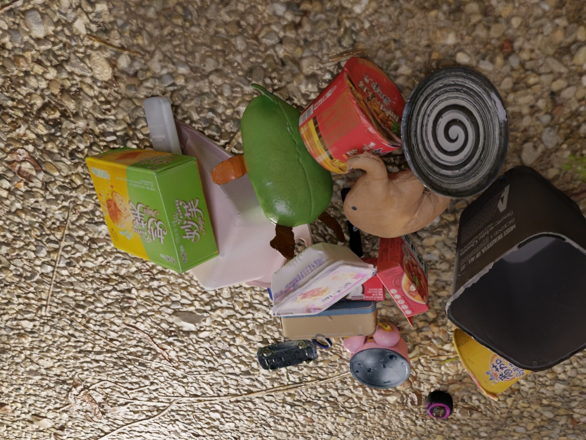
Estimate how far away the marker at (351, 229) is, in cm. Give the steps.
Edge pixels: (347, 187), (358, 256)
True size across the line of sight ~ 11.6 cm
Size in pixels = sqrt((358 - 347)**2 + (256 - 187)**2) = 70 px
Focal length ~ 560 px
Depth = focal length * true size / size in pixels = 560 * 11.6 / 70 = 92.8 cm
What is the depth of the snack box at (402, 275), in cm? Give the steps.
Edge pixels: (382, 238), (425, 312)
True size across the line of sight ~ 14.0 cm
Size in pixels = sqrt((425 - 382)**2 + (312 - 238)**2) = 86 px
Depth = focal length * true size / size in pixels = 560 * 14.0 / 86 = 91.2 cm
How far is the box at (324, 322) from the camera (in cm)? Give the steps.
Edge pixels: (281, 325), (377, 315)
True size across the line of sight ~ 17.1 cm
Size in pixels = sqrt((377 - 281)**2 + (325 - 315)**2) = 97 px
Depth = focal length * true size / size in pixels = 560 * 17.1 / 97 = 98.7 cm
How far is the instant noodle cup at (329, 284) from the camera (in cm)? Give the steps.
Edge pixels: (271, 314), (354, 253)
True size across the line of sight ~ 15.9 cm
Size in pixels = sqrt((354 - 271)**2 + (314 - 253)**2) = 103 px
Depth = focal length * true size / size in pixels = 560 * 15.9 / 103 = 86.4 cm
